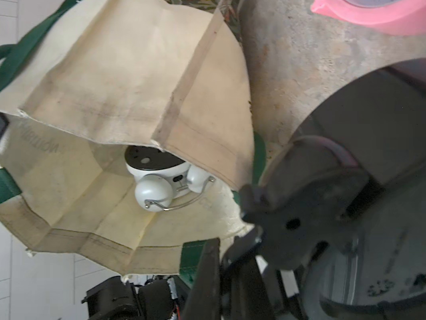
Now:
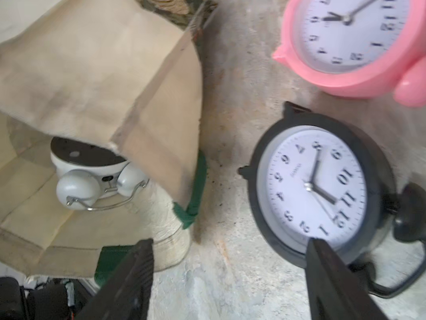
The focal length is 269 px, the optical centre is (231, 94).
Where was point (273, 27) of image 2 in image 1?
out of view
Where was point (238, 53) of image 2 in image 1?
[278, 22]
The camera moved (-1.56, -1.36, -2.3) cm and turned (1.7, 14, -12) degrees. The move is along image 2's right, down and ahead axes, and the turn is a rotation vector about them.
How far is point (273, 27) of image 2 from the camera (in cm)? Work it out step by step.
Same point in image 1: out of view, so can't triangulate
Depth by eye ≈ 28.6 cm
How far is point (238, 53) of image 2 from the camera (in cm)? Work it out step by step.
Same point in image 1: (278, 22)
Lens distortion: small, but non-square pixels can throw off triangulation
Depth by eye ≈ 31.3 cm
